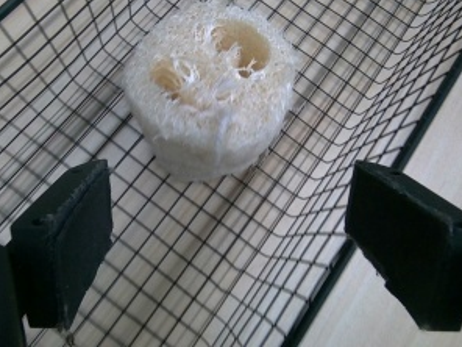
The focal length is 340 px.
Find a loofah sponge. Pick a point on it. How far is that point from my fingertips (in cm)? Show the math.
Where the fingertips would meet: pixel (228, 182), depth ≈ 11.4 cm
Loofah sponge: pixel (209, 85), depth ≈ 11.4 cm
Forward = object depth - fingertip depth = 11.4 - 11.4 = 0.0 cm
Right of the fingertips ≈ -0.6 cm
Down from the fingertips ≈ -3.3 cm
Distance = √(forward² + right² + down²) = √(0.0² + (-0.6)² + (-3.3)²) = 3.4 cm
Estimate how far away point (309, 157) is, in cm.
20.1
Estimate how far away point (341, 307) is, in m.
0.184
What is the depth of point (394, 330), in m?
0.184
